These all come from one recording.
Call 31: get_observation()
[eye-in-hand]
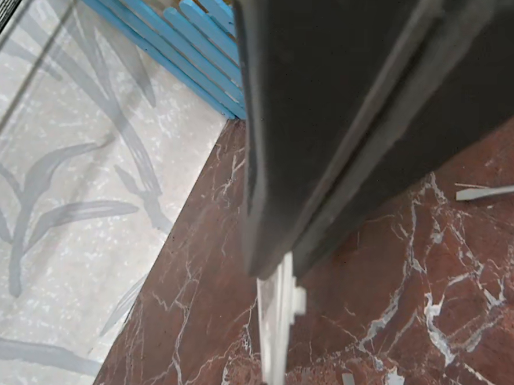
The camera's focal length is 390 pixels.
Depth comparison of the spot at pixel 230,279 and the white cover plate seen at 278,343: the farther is the spot at pixel 230,279.
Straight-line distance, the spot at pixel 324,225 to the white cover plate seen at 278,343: 2.7 cm.
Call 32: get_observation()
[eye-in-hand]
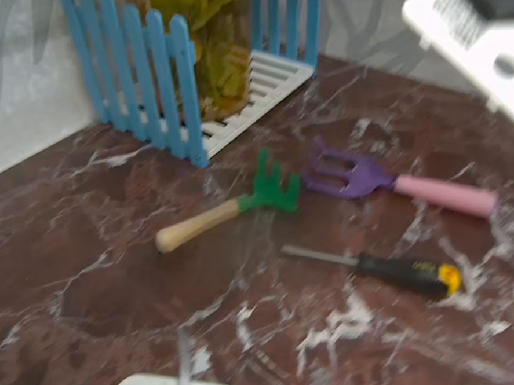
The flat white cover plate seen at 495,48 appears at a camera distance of 13.1 cm.
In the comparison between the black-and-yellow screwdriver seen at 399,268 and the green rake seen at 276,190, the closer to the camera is the black-and-yellow screwdriver.
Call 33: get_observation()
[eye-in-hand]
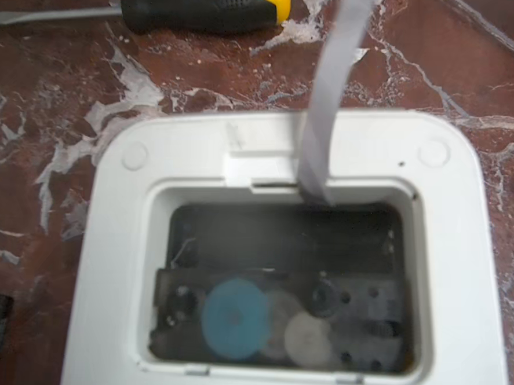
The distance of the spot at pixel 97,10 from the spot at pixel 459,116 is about 19.9 cm.
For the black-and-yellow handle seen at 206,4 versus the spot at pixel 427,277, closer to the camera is the spot at pixel 427,277.
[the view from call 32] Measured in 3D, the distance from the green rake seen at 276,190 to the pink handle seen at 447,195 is 18.8 cm.
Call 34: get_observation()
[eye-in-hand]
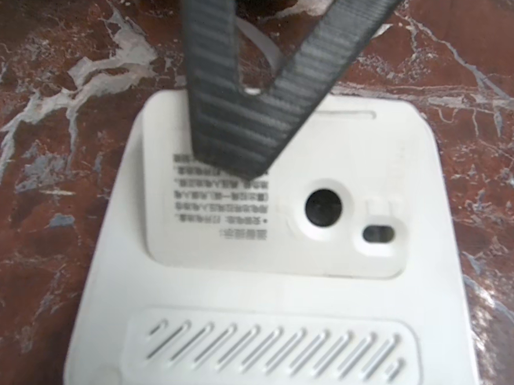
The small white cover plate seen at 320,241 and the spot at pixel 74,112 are 12.9 cm apart.
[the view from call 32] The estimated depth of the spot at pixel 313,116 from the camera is 57.7 cm.
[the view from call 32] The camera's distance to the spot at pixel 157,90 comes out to 49.4 cm.
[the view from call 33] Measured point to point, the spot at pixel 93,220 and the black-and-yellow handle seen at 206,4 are 14.8 cm apart.
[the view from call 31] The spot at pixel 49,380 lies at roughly 52.1 cm from the camera.
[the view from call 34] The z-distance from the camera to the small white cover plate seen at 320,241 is 8.3 cm.
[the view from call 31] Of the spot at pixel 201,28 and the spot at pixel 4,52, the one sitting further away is the spot at pixel 4,52.
